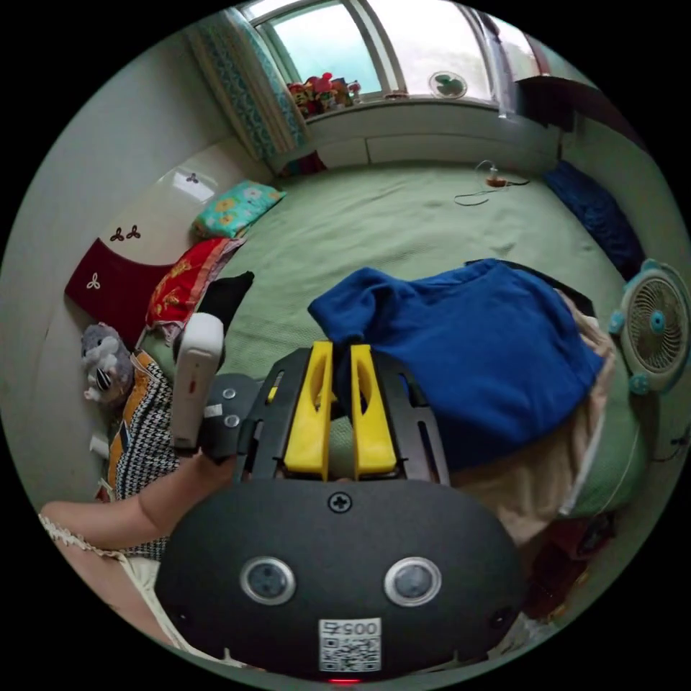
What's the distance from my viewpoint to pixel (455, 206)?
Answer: 71.1 cm
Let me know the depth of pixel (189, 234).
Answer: 109.2 cm
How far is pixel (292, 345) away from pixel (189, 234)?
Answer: 145.2 cm
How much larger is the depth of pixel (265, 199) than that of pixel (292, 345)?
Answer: 63.5 cm
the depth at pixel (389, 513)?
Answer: 4.4 cm
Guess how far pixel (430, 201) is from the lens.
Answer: 77.3 cm
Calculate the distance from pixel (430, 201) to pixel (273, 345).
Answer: 96.5 cm
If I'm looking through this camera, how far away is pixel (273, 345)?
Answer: 60.4 cm
